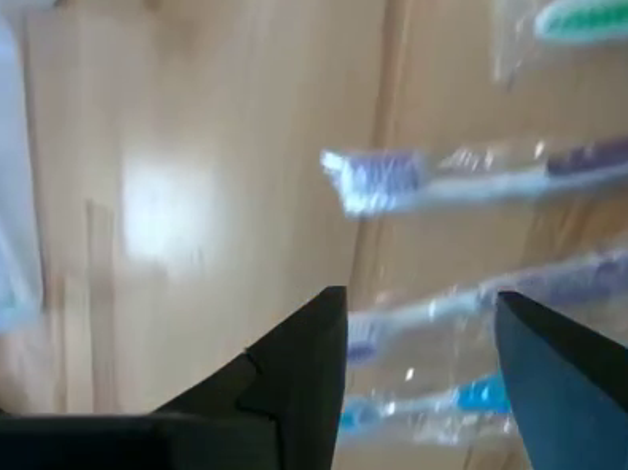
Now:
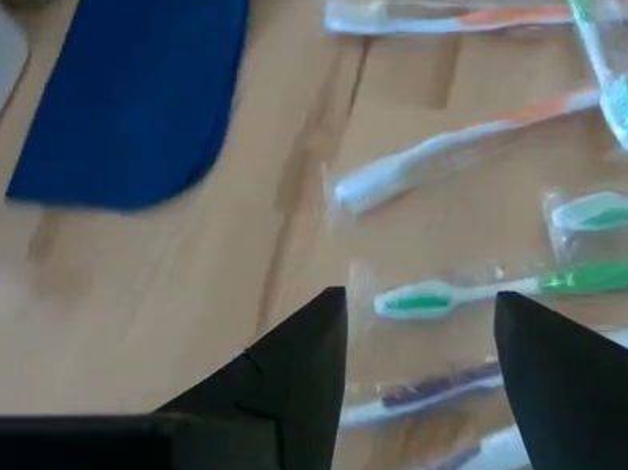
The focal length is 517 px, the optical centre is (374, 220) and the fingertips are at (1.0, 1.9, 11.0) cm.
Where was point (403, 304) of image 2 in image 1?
[582, 20]
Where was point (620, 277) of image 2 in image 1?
out of view
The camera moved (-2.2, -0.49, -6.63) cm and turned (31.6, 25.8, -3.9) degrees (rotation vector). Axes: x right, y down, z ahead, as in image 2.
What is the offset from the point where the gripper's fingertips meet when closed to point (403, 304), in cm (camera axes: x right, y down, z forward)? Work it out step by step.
Same point in image 1: (582, 20)
Lens distortion: small
With the camera's turn undone = (582, 20) rotated by (-31.6, -25.8, 3.9) degrees = (332, 328)
Shift in x = 332 - 403 = -71 px
Pixels from centre = 332 - 374 = -42 px
Depth = (focal length * move right - pixels from centre * move ahead) / shift = (517 * (-2.2) - (-42) * (-6.63)) / (-71) = (-1137.4 - 278.46) / (-71) = -1415.86 / (-71) = 19.9 cm
Right of the camera = (x - centre x) * depth / focal length = (403 - 374) * 19.9 / 517 = 1.1 cm
Down from the camera = (y - centre y) * depth / focal length = (304 - 220) * 19.9 / 517 = 3.2 cm
Offset = (right, down, depth) - fingertips = (1.1, 3.2, 19.9) - (1.0, 1.9, 11.0) = (0.1, 1.3, 8.9) cm
Is that point where the fingertips would close? no
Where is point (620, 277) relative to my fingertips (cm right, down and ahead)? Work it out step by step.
Same point in image 1: out of view, so can't triangulate
Depth: about 20.5 cm
Right of the camera = (x - centre x) * depth / focal length = (620 - 374) * 20.5 / 517 = 9.8 cm
Down from the camera = (y - centre y) * depth / focal length = (277 - 220) * 20.5 / 517 = 2.3 cm
Offset = (right, down, depth) - fingertips = (9.8, 2.3, 20.5) - (1.0, 1.9, 11.0) = (8.8, 0.4, 9.5) cm
Is that point where the fingertips would close? no
